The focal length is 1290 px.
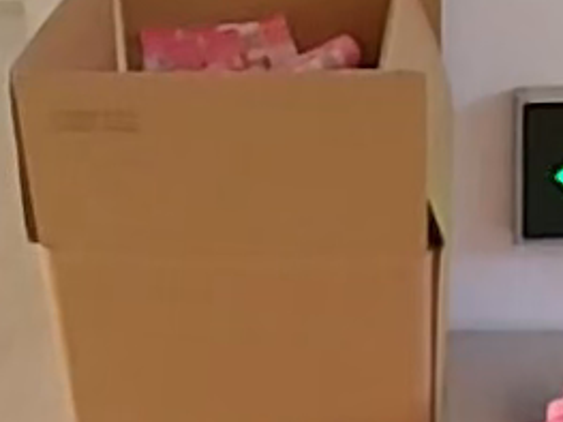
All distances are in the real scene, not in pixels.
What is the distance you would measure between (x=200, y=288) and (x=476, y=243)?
0.383 meters

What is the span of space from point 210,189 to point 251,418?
0.208 meters

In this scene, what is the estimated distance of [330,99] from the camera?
0.867 m

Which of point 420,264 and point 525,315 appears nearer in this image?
point 420,264

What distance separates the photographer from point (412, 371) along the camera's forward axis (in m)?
0.975

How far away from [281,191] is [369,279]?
0.308 feet

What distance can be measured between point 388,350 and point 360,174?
0.151m

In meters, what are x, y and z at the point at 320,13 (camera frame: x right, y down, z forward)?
(0.034, -0.173, 1.132)

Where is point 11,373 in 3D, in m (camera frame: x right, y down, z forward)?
(-0.431, 0.260, 2.053)

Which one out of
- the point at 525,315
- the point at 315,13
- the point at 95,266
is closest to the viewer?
the point at 95,266

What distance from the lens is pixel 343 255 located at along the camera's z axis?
0.920 meters

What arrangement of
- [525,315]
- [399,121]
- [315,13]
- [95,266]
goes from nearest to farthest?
[399,121], [95,266], [315,13], [525,315]

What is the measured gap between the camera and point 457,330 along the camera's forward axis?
127.9 cm

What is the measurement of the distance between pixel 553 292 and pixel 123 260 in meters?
0.485

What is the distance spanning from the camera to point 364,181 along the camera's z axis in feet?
2.923

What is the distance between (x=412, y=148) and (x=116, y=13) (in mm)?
391

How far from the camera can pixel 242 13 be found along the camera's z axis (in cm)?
115.0

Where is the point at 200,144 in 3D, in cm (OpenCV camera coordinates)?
(-5.6, -4.6, 88.6)

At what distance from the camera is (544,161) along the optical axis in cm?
120.2

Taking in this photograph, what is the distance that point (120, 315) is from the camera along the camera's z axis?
0.980 metres

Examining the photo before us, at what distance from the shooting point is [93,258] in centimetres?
95.6

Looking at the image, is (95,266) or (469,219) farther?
(469,219)

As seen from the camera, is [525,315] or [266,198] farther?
[525,315]
